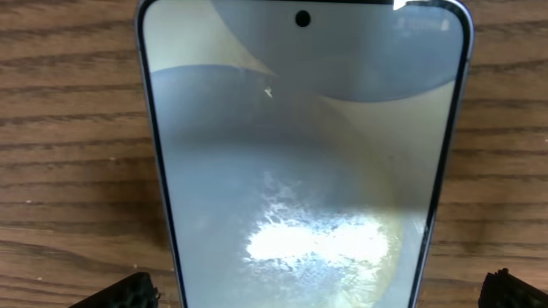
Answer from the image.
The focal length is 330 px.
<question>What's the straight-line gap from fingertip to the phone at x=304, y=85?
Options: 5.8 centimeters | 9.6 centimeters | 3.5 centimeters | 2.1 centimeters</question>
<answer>5.8 centimeters</answer>
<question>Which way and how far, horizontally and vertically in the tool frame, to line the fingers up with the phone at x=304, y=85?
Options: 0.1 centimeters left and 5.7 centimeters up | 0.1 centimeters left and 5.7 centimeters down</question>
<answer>0.1 centimeters left and 5.7 centimeters up</answer>
